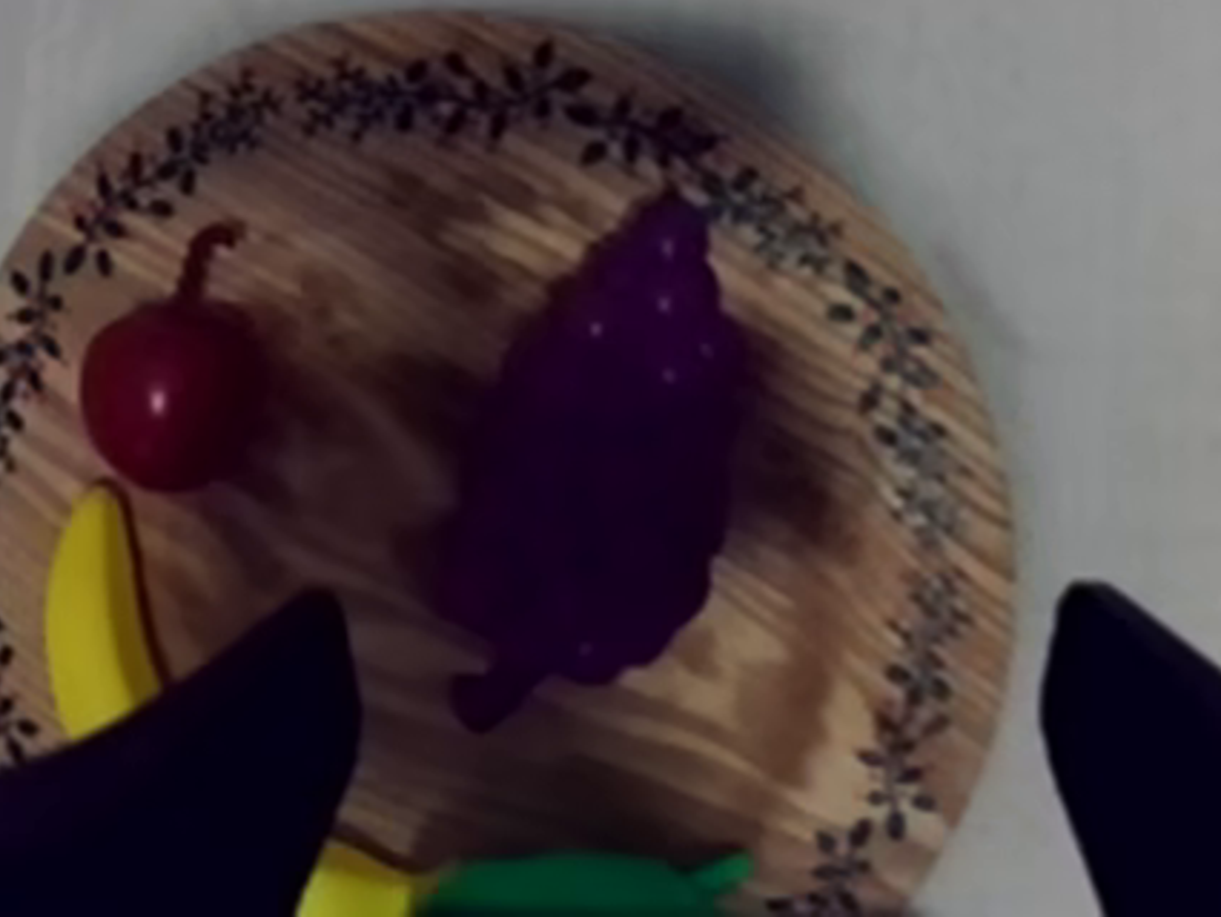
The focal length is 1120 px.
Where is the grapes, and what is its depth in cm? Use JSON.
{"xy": [611, 457], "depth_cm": 23.9}
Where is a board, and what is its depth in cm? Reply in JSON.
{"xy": [471, 95], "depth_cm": 26.6}
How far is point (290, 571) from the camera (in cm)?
27.7
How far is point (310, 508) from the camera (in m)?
0.277
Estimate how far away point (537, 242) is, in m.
0.275
